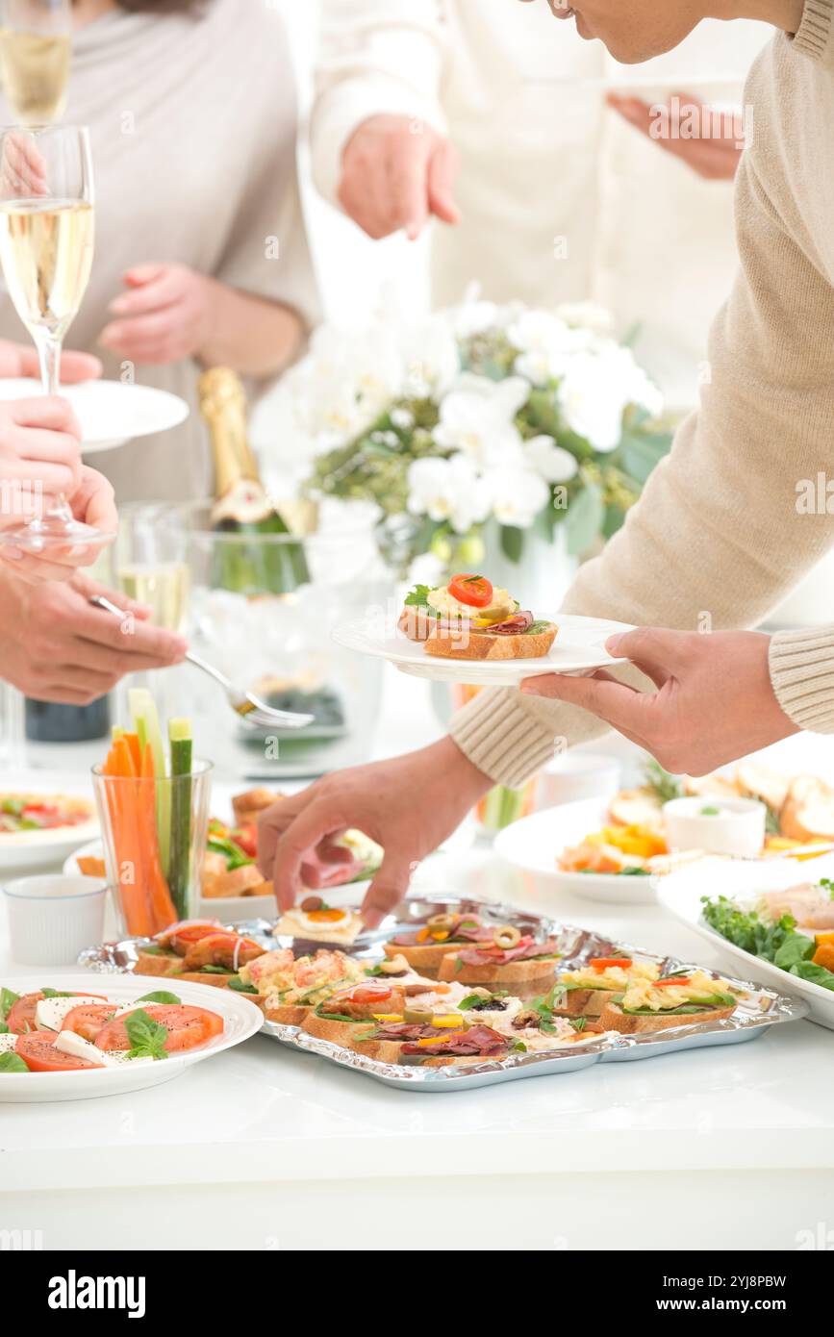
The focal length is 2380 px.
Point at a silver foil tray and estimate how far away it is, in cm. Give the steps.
Position in the image: (512, 1067)
Endpoints: (79, 960), (806, 1014)
Apparent span = √((806 - 79)² + (1014 - 960)²) = 729 px
Real span ≈ 41.5 cm
Distance = focal length × real span / apparent span = 2380 × 41.5 / 729 = 135.5 cm
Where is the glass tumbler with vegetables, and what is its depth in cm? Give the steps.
Position in the image: (154, 817)
Endpoints: (146, 692), (157, 932)
Apparent span = √((157 - 146)² + (932 - 692)²) = 240 px
Real span ≈ 15.7 cm
Distance = focal length × real span / apparent span = 2380 × 15.7 / 240 = 155.7 cm
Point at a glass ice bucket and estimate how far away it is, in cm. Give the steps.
Position in the image: (281, 642)
Endpoints: (278, 535), (287, 775)
Apparent span = √((287 - 278)² + (775 - 535)²) = 240 px
Real span ≈ 20.3 cm
Distance = focal length × real span / apparent span = 2380 × 20.3 / 240 = 201.3 cm
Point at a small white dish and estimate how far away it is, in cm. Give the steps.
Position in the image: (486, 672)
Endpoints: (333, 638), (624, 659)
Apparent span = √((624 - 333)² + (659 - 638)²) = 292 px
Real span ≈ 15.9 cm
Distance = focal length × real span / apparent span = 2380 × 15.9 / 292 = 129.6 cm
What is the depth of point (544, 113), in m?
2.710
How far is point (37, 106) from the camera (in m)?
1.862
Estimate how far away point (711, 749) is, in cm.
133.4
